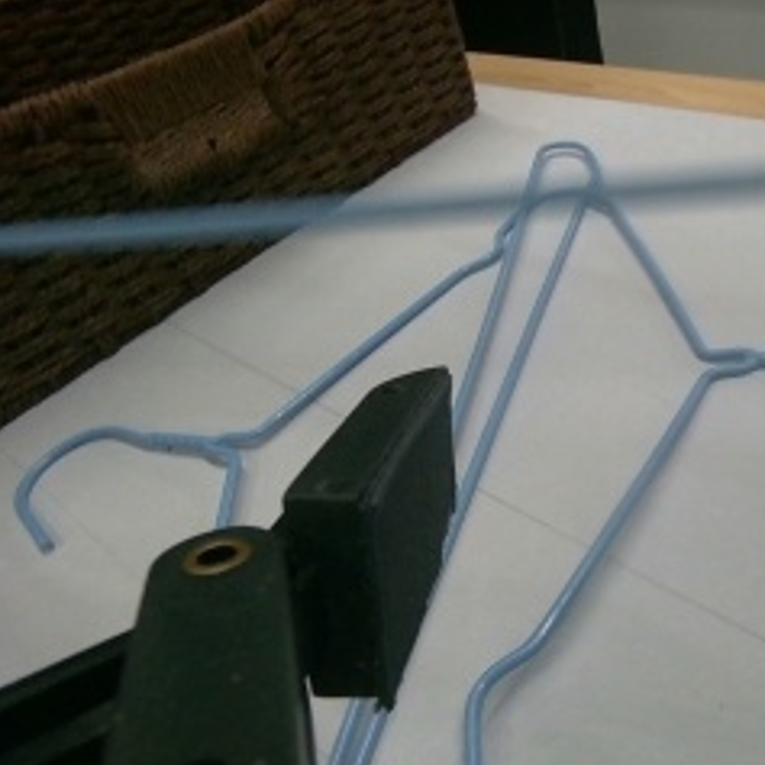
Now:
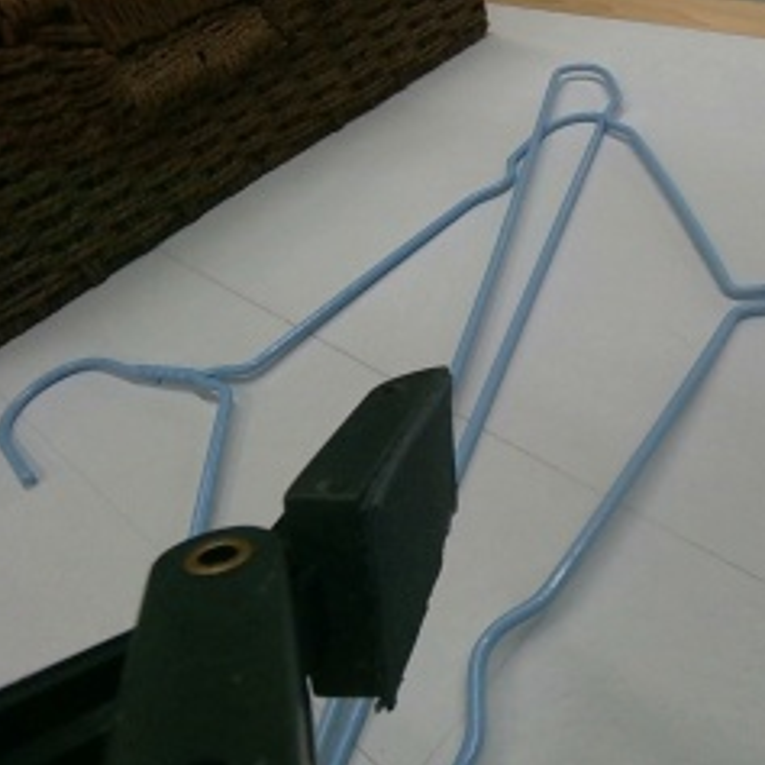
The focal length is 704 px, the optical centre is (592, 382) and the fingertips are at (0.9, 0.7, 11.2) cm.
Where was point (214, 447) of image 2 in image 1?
[224, 510]
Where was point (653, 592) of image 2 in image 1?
[636, 638]
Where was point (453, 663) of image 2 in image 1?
[451, 710]
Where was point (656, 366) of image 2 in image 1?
[636, 426]
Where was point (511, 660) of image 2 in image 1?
[504, 706]
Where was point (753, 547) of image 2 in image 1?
[730, 593]
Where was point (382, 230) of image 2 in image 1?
[379, 301]
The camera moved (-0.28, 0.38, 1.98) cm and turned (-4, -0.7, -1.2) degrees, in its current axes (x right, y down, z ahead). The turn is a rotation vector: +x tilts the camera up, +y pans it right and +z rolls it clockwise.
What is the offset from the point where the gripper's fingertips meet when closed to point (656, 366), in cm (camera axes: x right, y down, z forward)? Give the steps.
Same point in image 1: (636, 426)
Lens distortion: small
Without the rotation = (636, 426) rotated by (4, 0.7, 1.2) degrees = (644, 378)
Shift in x = 644 - 656 = -12 px
Pixels from centre = 644 - 592 = 52 px
Depth = (focal length * move right - pixels from centre * move ahead) / shift = (704 * (-0.28) - 52 * 1.98) / (-12) = (-197.12 - 102.96) / (-12) = -300.08 / (-12) = 25.0 cm
Right of the camera = (x - centre x) * depth / focal length = (656 - 592) * 25.0 / 704 = 2.3 cm
Down from the camera = (y - centre y) * depth / focal length = (366 - 382) * 25.0 / 704 = -0.6 cm
Offset = (right, down, depth) - fingertips = (2.3, -0.6, 25.0) - (0.9, 0.7, 11.2) = (1.4, -1.3, 13.8) cm
Between the fingers? no
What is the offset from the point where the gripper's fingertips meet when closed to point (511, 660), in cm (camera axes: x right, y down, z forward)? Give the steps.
Same point in image 1: (504, 706)
Lens distortion: small
Without the rotation = (504, 706) rotated by (4, 0.7, 1.2) degrees = (509, 646)
Shift in y = 646 - 660 = -14 px
Pixels from centre = 646 - 382 = 264 px
Depth = (focal length * move down - pixels from centre * move ahead) / shift = (704 * 0.38 - 264 * 1.98) / (-14) = (267.52 - 522.72) / (-14) = -255.2 / (-14) = 18.2 cm
Right of the camera = (x - centre x) * depth / focal length = (511 - 592) * 18.2 / 704 = -2.1 cm
Down from the camera = (y - centre y) * depth / focal length = (660 - 382) * 18.2 / 704 = 7.2 cm
Offset = (right, down, depth) - fingertips = (-2.1, 7.2, 18.2) - (0.9, 0.7, 11.2) = (-3.0, 6.5, 7.0) cm
Between the fingers? no
